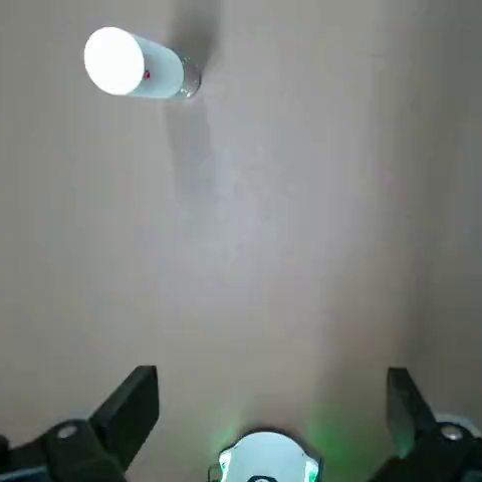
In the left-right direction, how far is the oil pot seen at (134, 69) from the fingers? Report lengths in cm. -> 15.0 left
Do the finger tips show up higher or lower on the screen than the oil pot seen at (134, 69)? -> lower
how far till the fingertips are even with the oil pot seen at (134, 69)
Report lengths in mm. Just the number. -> 236
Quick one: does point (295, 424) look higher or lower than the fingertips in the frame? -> lower
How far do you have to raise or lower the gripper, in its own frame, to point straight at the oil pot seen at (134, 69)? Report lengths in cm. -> 19.1 up
